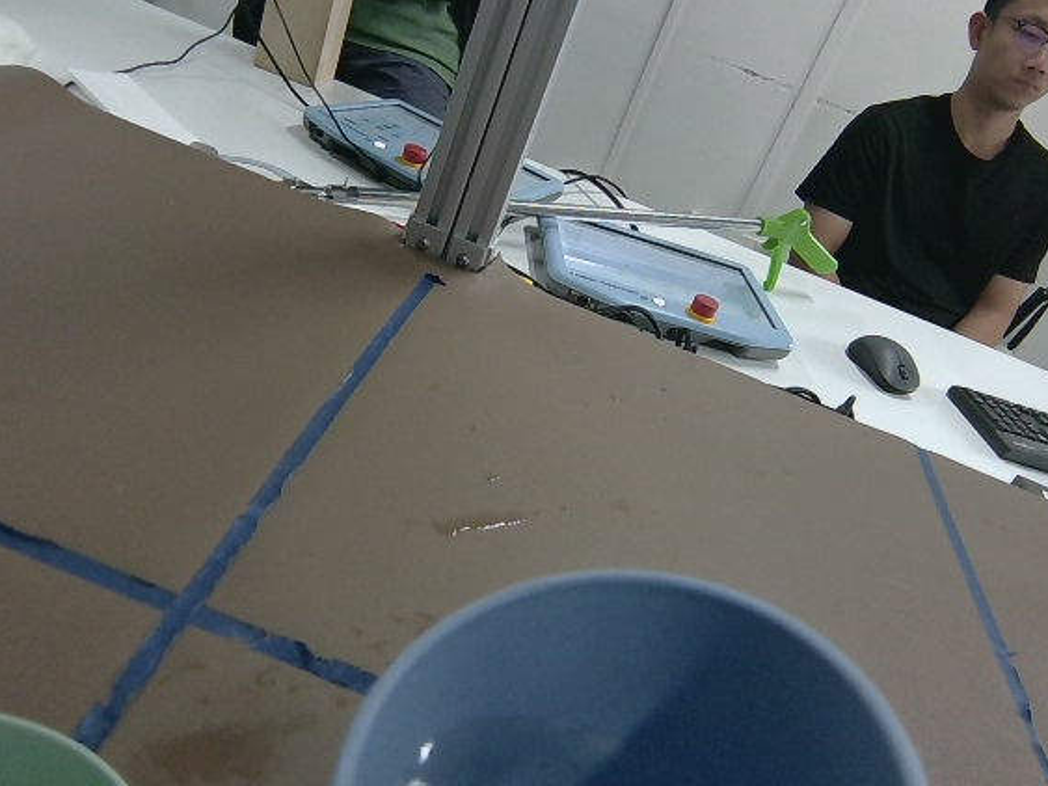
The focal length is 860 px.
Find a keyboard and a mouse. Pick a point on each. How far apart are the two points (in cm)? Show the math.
Keyboard: pixel (1039, 440), depth ≈ 102.4 cm
Mouse: pixel (886, 362), depth ≈ 104.8 cm
Offset in the image plane ≈ 19.6 cm
Depth offset = 104.8 − 102.4 = 2.4 cm
Distance = √(offset in the image plane² + depth offset²) = √(19.6² + 2.4²) = 19.7 cm
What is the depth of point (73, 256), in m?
0.490
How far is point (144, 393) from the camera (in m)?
0.414
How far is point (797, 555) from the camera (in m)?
0.494
